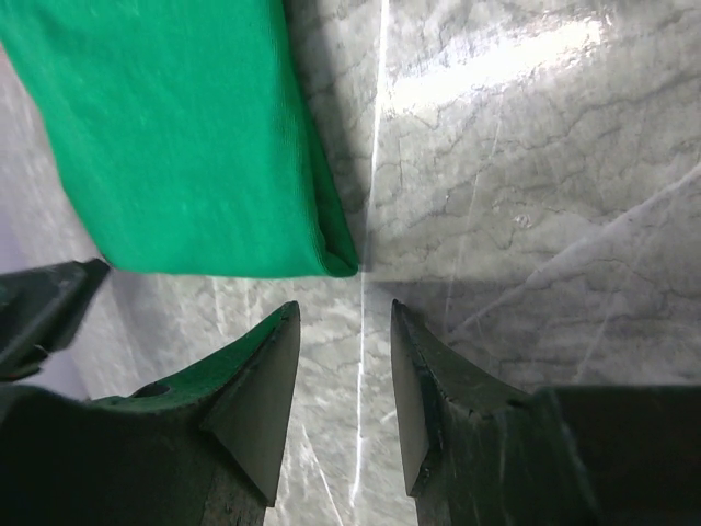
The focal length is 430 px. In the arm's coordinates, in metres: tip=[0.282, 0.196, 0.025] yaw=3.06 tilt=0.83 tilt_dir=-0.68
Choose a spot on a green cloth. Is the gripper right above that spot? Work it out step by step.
Green cloth: pixel (193, 169)
Going straight down, the gripper lands at: (370, 299)
Gap right in the image: about -0.079 m
Gap up in the image: about 0.039 m
Image right, in the arm's axes = (cos(yaw), sin(yaw)) = (cos(3.06), sin(3.06)) = (-0.997, 0.082)
Image up, in the arm's axes = (-sin(yaw), cos(yaw)) = (-0.082, -0.997)
Move = gap right * image right + gap up * image up = -0.079 * (-0.997, 0.082) + 0.039 * (-0.082, -0.997) = (0.076, -0.045) m
Target = tip + move = (0.282, 0.196) + (0.076, -0.045) = (0.358, 0.151) m
Distance to move = sqrt(0.076^2 + (-0.045)^2) = 0.088 m
Lined up (within 0.02 m)? 0.088 >= 0.02, so no
